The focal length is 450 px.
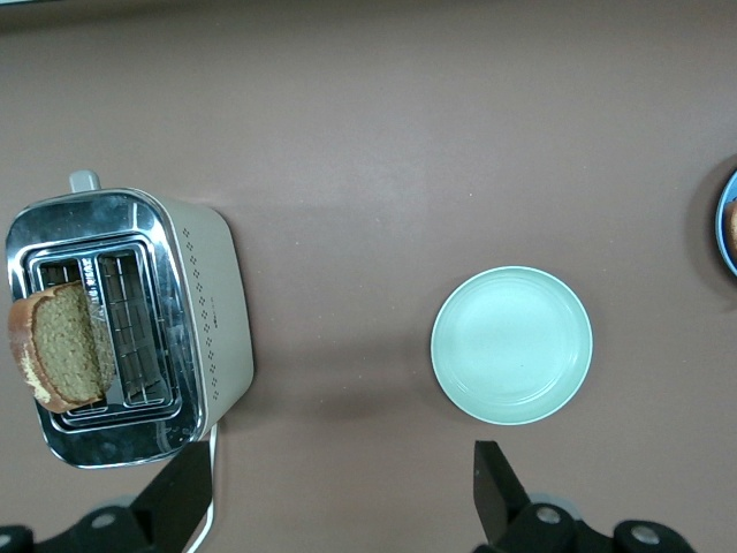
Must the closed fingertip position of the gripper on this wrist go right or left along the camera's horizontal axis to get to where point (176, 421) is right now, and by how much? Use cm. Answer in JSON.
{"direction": "left", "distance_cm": 16.4}

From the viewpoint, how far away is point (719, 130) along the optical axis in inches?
21.51

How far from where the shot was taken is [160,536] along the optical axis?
0.377 ft

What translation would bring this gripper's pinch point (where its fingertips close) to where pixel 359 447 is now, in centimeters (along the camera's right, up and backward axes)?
(-0.6, -15.5, -41.8)

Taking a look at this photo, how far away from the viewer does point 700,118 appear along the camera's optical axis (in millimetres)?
546

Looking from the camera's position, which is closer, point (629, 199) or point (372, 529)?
point (629, 199)

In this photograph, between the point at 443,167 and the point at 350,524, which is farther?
the point at 350,524

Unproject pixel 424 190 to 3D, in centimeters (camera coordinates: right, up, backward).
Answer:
(6.5, 11.3, -55.7)

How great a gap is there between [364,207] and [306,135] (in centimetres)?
11.5

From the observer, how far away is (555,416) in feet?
1.888

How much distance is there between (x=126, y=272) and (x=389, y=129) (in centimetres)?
33.9

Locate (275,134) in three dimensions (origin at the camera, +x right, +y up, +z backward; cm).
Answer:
(-12.0, 18.3, -55.4)

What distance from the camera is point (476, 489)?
0.145 m

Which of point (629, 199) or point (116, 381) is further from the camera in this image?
point (629, 199)

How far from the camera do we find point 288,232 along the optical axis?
0.563 metres

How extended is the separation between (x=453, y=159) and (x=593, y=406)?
36.5cm

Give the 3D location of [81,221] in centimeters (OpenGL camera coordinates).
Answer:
(-24.9, 5.1, -37.9)

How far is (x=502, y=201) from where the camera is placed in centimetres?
55.7

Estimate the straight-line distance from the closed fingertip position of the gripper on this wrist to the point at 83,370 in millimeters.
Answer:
325

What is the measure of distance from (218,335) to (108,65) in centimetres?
38.1

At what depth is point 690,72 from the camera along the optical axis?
542 mm

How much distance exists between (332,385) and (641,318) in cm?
40.5

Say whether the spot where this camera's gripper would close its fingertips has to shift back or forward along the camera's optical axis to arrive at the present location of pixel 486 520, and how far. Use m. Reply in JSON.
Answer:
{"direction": "back", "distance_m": 0.032}

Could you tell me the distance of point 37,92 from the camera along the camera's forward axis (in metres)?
0.555

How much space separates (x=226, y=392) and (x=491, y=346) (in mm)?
321
